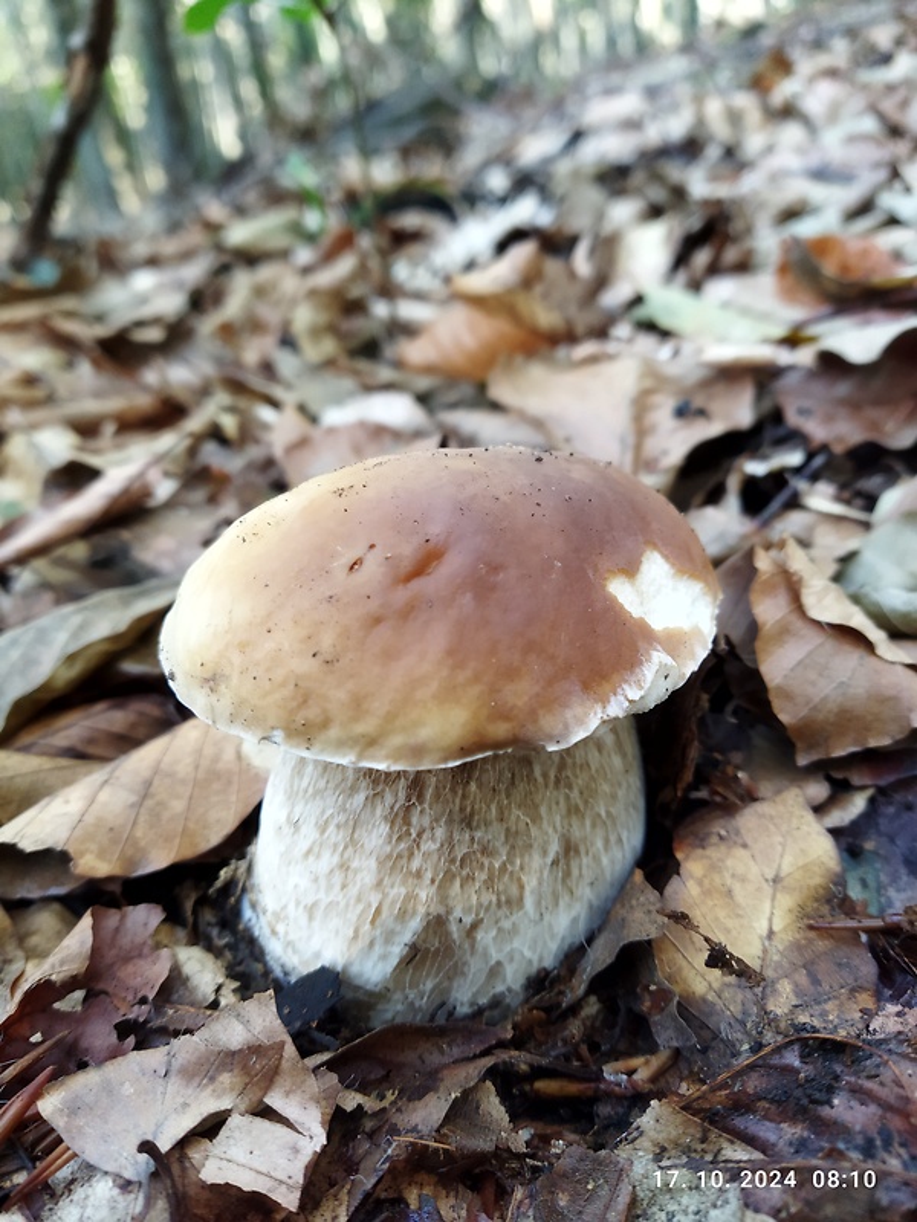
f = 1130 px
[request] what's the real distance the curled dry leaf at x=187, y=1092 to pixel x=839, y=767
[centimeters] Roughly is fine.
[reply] About 14 cm.
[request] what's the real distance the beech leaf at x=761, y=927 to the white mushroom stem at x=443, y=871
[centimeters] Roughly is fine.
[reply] About 6 cm.
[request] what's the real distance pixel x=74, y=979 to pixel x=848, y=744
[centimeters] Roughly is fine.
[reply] About 16 cm.
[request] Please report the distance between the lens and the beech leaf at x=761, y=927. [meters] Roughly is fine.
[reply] 0.21 m or so.
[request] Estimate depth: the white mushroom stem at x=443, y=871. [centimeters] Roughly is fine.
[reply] Maybe 21 cm.
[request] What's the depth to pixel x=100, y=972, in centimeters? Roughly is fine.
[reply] Roughly 23 cm from the viewpoint.
